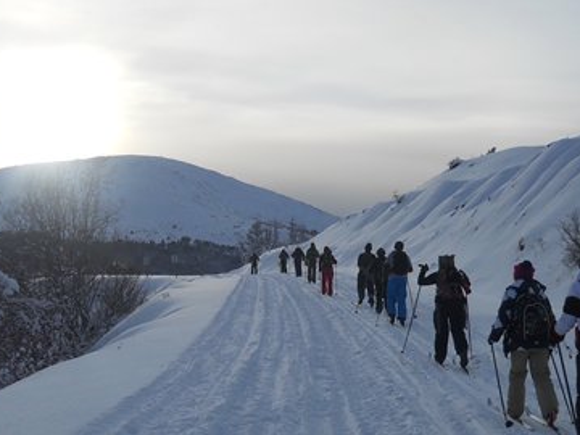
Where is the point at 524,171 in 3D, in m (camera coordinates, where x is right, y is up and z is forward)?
(15.78, 3.08, 46.02)

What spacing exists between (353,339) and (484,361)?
3312 mm

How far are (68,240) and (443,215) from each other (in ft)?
110

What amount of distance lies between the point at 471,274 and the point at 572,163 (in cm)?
1061

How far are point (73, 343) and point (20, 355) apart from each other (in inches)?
78.0

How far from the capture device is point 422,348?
43.1 ft

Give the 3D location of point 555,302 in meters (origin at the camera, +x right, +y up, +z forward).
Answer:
(8.84, -2.82, 22.68)

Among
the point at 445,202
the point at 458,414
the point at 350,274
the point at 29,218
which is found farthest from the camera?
the point at 445,202

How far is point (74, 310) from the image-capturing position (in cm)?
2869

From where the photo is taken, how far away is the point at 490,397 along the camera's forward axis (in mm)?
9152

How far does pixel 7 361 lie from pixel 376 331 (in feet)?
58.3

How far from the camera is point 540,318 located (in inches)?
300

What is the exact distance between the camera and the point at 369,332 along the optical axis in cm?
1541

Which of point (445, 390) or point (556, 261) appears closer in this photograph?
point (445, 390)

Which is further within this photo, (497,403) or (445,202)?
(445,202)

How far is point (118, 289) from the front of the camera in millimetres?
31587

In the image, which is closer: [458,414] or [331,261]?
[458,414]

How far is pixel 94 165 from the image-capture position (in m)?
34.5

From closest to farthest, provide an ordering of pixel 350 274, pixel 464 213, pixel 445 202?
1. pixel 350 274
2. pixel 464 213
3. pixel 445 202

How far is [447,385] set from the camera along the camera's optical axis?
385 inches

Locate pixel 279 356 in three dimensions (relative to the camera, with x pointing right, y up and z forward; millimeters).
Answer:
(-184, -2519, 12387)

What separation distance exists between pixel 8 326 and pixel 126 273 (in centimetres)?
580

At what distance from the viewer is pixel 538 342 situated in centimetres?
761
